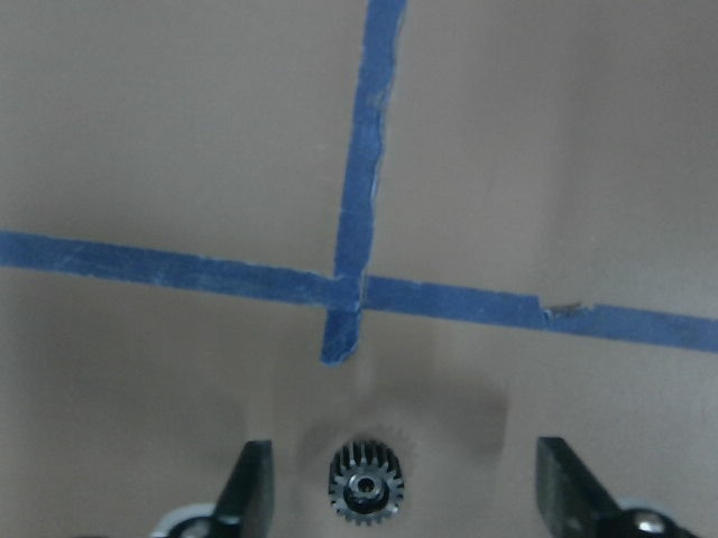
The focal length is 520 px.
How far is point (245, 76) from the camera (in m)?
0.136
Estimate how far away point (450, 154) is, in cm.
14.1
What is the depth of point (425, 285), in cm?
14.7
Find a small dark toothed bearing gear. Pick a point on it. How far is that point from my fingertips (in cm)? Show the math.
Where the fingertips would meet: at (402, 457), depth ≈ 16.0 cm
Small dark toothed bearing gear: at (365, 473), depth ≈ 14.8 cm
Forward = object depth − fingertip depth = 14.8 − 16.0 = -1.2 cm
Right of the fingertips ≈ -1.2 cm
Down from the fingertips ≈ 0.0 cm
Distance = √(forward² + right² + down²) = √((-1.2)² + (-1.2)² + 0.0²) = 1.7 cm
